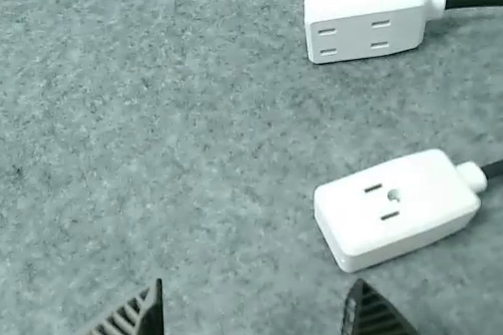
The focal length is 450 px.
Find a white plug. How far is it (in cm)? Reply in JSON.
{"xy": [392, 208], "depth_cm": 15.4}
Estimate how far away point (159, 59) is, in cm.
24.6
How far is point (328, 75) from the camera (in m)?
0.211
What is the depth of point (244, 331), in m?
0.171
